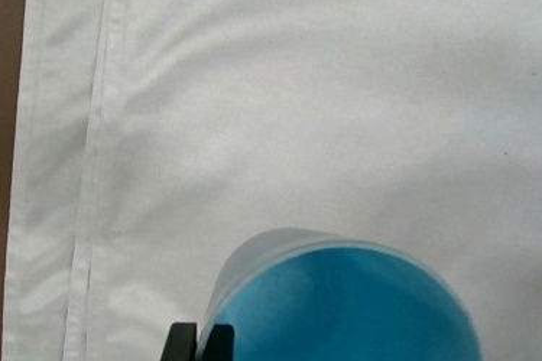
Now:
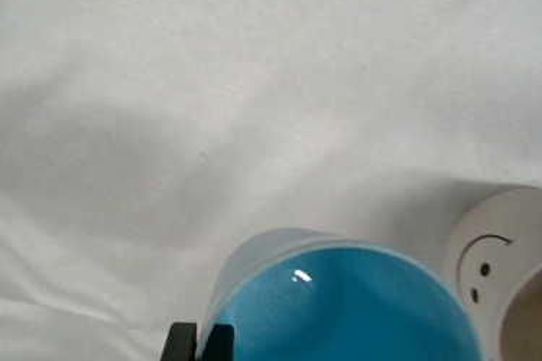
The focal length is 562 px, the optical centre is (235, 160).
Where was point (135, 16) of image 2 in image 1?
[290, 124]
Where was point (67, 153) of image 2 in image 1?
[227, 253]
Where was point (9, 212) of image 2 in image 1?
[172, 311]
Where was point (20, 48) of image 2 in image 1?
[181, 161]
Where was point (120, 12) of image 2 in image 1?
[277, 121]
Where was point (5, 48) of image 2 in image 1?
[166, 162]
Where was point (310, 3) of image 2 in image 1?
[456, 100]
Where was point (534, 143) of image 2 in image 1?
out of view
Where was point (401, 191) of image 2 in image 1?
out of view
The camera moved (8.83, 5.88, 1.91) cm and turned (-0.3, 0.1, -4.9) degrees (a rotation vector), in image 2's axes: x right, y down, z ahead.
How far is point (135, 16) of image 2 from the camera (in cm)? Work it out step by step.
Same point in image 1: (290, 124)
Lens distortion: small
Corrected for the turn = (290, 124) rotated by (0.3, -0.1, 4.9) degrees = (292, 126)
Shift in x = 292 - 135 = 157 px
Pixels from centre = 292 - 235 = 57 px
Depth = (focal length * move right - pixels from centre * move ahead) / shift = (562 * 8.83 - 57 * 1.91) / 157 = (4962.46 - 108.87) / 157 = 4853.59 / 157 = 30.9 cm
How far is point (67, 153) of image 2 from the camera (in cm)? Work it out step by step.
Same point in image 1: (227, 253)
Lens distortion: small
Corrected for the turn = (227, 253) rotated by (0.3, -0.1, 4.9) degrees = (218, 249)
Shift in x = 218 - 67 = 151 px
Pixels from centre = 218 - 235 = -17 px
Depth = (focal length * move right - pixels from centre * move ahead) / shift = (562 * 8.83 - (-17) * 1.91) / 151 = (4962.46 - (-32.47)) / 151 = 4994.93 / 151 = 33.1 cm
